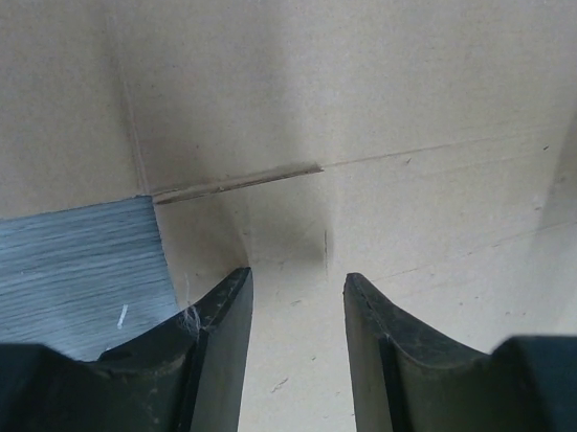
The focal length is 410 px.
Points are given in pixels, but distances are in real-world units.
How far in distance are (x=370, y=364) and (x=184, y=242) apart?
74 millimetres

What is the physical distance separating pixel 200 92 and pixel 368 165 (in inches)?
2.61

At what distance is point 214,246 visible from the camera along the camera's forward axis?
142mm

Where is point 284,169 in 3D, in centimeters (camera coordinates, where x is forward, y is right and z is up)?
(13.9, -0.1, 1.5)

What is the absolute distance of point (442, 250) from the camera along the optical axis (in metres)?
0.192

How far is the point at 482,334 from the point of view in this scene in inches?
9.80

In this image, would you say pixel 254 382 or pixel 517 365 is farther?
pixel 254 382

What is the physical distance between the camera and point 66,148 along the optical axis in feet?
0.360

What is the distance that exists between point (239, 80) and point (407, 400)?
0.094 m

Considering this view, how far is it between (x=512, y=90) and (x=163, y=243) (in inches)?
5.69

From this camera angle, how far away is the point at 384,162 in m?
0.153

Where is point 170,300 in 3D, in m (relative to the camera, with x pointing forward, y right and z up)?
(0.146, -0.042, -0.030)

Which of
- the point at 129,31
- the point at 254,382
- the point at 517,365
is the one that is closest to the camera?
the point at 517,365

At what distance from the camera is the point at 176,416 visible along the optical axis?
0.062m

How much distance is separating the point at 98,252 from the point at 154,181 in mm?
29

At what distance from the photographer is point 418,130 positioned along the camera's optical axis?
152mm

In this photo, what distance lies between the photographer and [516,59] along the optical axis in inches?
6.05

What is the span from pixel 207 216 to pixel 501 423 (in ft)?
0.360

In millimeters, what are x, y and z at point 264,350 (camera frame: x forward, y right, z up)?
(178, -10, -59)

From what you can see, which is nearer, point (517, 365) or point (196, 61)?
point (517, 365)

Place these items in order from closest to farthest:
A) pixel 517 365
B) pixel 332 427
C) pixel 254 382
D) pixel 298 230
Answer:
pixel 517 365 < pixel 298 230 < pixel 254 382 < pixel 332 427

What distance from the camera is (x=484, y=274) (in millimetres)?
216

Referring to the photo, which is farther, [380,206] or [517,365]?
[380,206]
